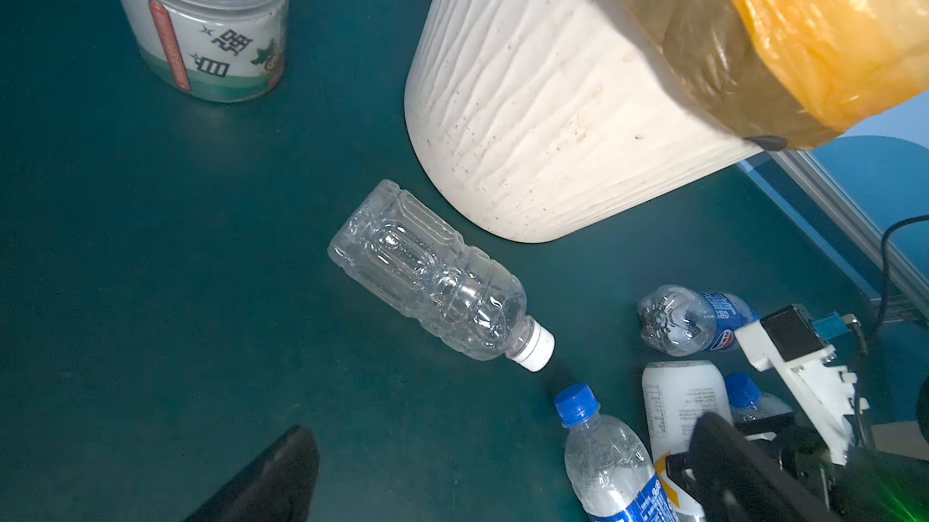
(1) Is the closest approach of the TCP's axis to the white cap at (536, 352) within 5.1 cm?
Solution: No
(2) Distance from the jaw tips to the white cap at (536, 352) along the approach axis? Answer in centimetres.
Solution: Roughly 12.6 cm ahead of the tips.
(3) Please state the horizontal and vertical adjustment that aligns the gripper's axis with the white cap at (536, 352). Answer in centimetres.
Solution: The gripper should go 2.6 cm right and 10.6 cm down.
